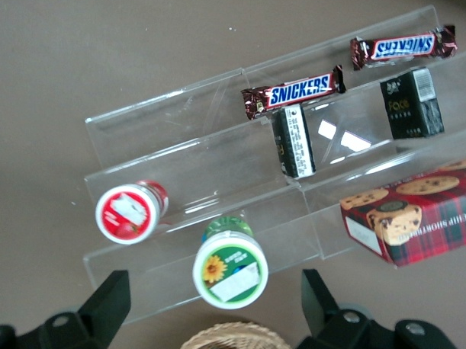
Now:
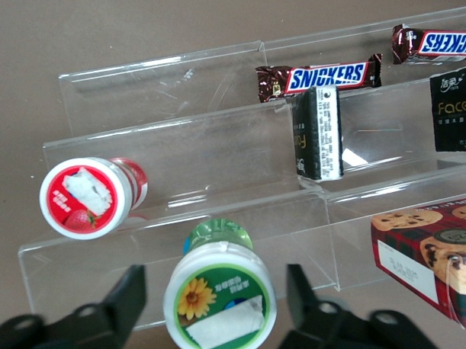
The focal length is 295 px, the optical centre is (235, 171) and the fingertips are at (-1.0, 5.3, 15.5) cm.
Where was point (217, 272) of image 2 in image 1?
[225, 250]
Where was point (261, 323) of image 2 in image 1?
[258, 280]
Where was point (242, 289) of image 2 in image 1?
[243, 259]
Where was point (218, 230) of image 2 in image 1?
[225, 224]
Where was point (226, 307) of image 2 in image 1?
[234, 272]
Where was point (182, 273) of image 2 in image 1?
[202, 254]
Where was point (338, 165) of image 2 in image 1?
[310, 164]
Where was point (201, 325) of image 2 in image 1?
[220, 286]
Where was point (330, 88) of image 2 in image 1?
[296, 106]
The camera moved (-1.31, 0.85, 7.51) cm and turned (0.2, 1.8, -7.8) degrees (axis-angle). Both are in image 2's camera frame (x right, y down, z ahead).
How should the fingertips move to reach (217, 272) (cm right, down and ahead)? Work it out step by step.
Same point in image 1: (225, 250)
Lens distortion: small
With the camera's turn undone = (225, 250) rotated by (-0.2, -1.8, 7.8) degrees = (205, 249)
Disparity in y = 249 − 272 = -23 px
Pixels from centre = 249 − 171 = 78 px
Depth = (focal length × move down − pixels from centre × move ahead) ÷ disparity = (295 × 0.85 − 78 × 7.51) ÷ (-23) = (250.75 − 585.78) ÷ (-23) = -335.03 ÷ (-23) = 14.6 cm
Right of the camera = (x − centre x) × depth ÷ focal length = (217 − 235) × 14.6 ÷ 295 = -0.9 cm
Down from the camera = (y − centre y) × depth ÷ focal length = (272 − 171) × 14.6 ÷ 295 = 5.0 cm
Offset = (right, down, depth) − fingertips = (-0.9, 5.0, 14.6) − (-1.0, 5.3, 15.5) = (0.1, -0.3, -0.9) cm
Between the fingers? yes
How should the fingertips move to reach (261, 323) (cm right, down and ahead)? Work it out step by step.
Same point in image 1: (258, 280)
Lens distortion: small
With the camera's turn undone = (258, 280) rotated by (-0.2, -1.8, 7.8) degrees = (234, 283)
Disparity in y = 283 − 323 = -40 px
Pixels from centre = 283 − 171 = 112 px
Depth = (focal length × move down − pixels from centre × move ahead) ÷ disparity = (295 × 0.85 − 112 × 7.51) ÷ (-40) = (250.75 − 841.12) ÷ (-40) = -590.37 ÷ (-40) = 14.8 cm
Right of the camera = (x − centre x) × depth ÷ focal length = (261 − 235) × 14.8 ÷ 295 = 1.3 cm
Down from the camera = (y − centre y) × depth ÷ focal length = (323 − 171) × 14.8 ÷ 295 = 7.6 cm
Offset = (right, down, depth) − fingertips = (1.3, 7.6, 14.8) − (-1.0, 5.3, 15.5) = (2.3, 2.3, -0.7) cm
Between the fingers? no
